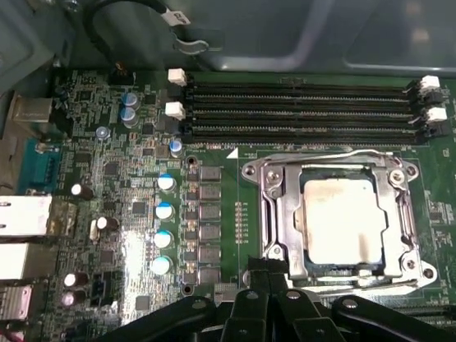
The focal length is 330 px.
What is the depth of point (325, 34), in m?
0.175
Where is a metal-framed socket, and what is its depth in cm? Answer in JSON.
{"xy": [273, 194], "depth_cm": 17.7}
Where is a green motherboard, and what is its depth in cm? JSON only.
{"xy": [117, 168], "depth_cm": 17.8}
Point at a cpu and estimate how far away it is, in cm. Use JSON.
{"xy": [343, 219], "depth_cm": 17.2}
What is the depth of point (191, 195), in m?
0.176
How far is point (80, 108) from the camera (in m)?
0.188
